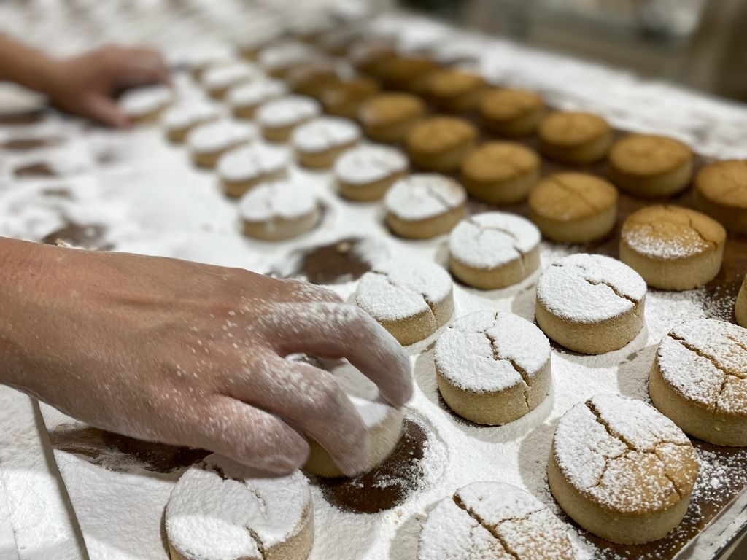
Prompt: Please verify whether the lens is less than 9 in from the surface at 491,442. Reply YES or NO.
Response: NO.

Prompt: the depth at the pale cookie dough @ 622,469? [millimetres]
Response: 281 mm.

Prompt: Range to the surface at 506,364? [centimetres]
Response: 31.7 cm.

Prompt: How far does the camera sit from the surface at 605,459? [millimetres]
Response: 285 mm.

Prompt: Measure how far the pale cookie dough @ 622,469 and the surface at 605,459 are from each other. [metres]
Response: 0.007 m.

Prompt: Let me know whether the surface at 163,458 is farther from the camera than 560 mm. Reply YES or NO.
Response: NO.

